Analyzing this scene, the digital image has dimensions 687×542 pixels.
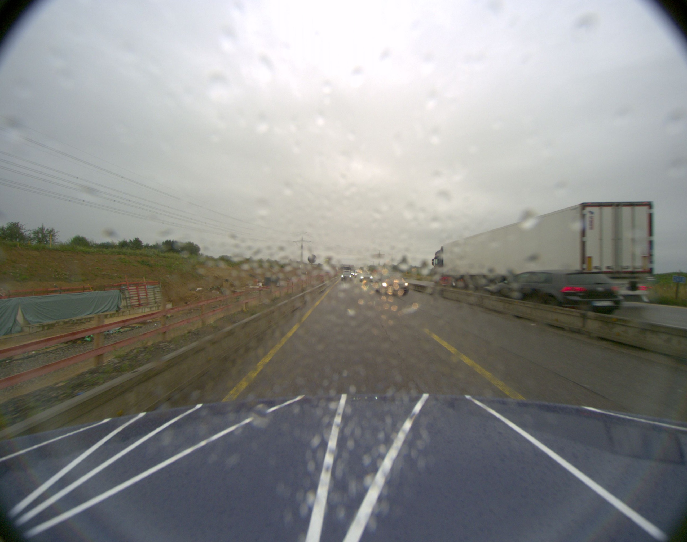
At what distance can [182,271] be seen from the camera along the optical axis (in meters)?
46.8

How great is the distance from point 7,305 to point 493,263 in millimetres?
38092

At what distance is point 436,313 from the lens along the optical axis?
8956 mm

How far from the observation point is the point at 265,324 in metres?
6.58

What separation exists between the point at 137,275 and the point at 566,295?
160 ft

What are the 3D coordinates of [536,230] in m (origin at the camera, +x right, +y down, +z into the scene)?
(9.24, -2.11, 11.67)

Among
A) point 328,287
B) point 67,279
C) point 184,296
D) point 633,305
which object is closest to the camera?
point 633,305

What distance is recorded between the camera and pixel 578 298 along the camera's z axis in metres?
6.52

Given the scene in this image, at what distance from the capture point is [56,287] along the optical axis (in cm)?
2544

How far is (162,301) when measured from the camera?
1416 inches

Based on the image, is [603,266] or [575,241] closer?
[603,266]

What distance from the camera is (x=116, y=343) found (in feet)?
50.2

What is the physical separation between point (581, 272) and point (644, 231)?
213 centimetres

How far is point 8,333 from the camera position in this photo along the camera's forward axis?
19.8 metres

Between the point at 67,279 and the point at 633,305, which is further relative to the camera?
the point at 67,279

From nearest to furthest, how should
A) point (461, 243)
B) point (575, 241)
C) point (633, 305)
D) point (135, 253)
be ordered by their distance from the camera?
point (633, 305) < point (575, 241) < point (461, 243) < point (135, 253)

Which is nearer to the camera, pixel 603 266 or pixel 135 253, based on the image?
pixel 603 266

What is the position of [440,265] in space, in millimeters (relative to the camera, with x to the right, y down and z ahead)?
(9410, -839, 23860)

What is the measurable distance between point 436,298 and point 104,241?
102 m

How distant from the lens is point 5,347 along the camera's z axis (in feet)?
53.6

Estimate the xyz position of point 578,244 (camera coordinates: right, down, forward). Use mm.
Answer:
(9221, -1159, 9515)

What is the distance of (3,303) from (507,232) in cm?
3847

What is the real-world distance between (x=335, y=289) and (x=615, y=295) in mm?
18047
